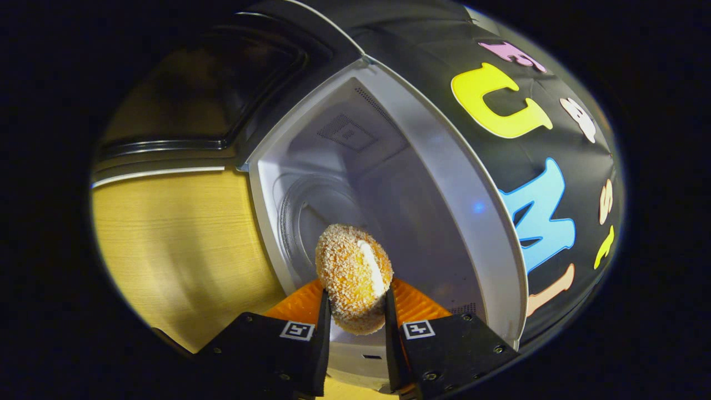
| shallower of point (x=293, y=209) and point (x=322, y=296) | point (x=322, y=296) |
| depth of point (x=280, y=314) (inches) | 3.0 |
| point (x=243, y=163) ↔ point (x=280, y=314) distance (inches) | 8.6 |
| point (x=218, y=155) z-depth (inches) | 6.4 |
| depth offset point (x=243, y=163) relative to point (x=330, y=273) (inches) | 3.6 |
